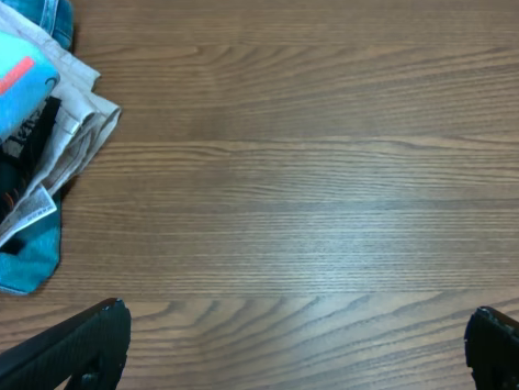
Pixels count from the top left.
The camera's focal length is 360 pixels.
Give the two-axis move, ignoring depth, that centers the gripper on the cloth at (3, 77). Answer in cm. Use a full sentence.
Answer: To line the gripper up with the cloth at (3, 77), it should move 18.9 cm left and 3.9 cm up.
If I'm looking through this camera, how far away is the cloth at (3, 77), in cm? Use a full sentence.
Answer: The distance between the lens and the cloth at (3, 77) is 22.5 cm.
